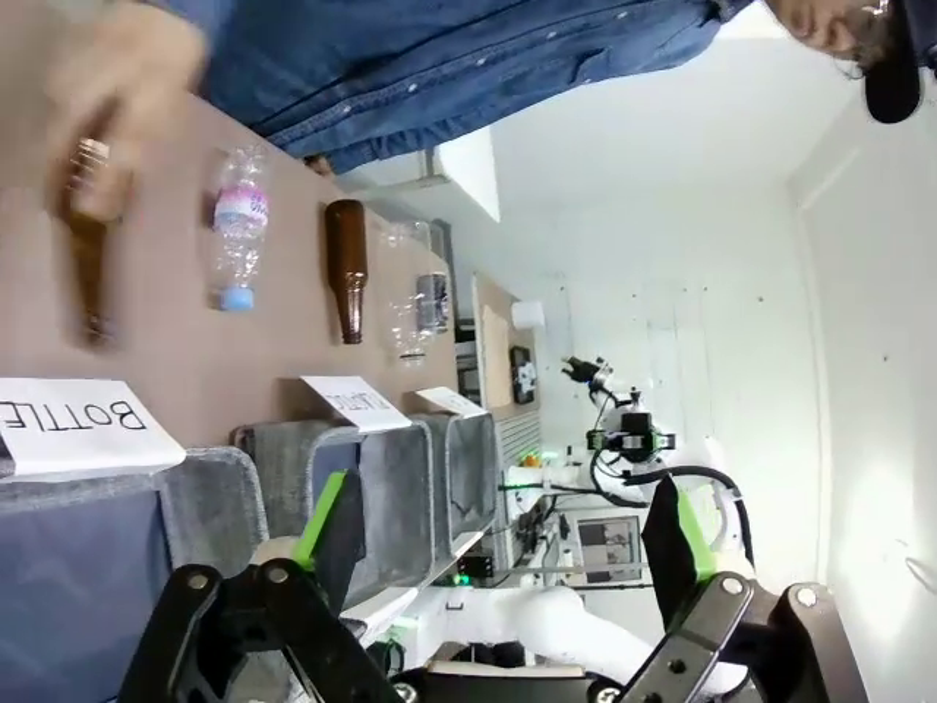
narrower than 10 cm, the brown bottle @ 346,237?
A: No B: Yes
B
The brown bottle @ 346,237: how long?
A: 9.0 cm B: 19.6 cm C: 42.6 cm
B
